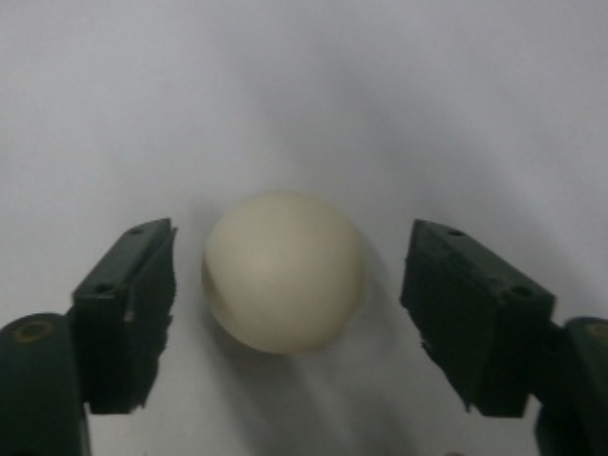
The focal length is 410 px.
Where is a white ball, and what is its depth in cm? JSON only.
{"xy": [284, 251], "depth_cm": 8.8}
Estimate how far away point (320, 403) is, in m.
0.119
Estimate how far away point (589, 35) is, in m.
0.134
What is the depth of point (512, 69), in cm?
13.3
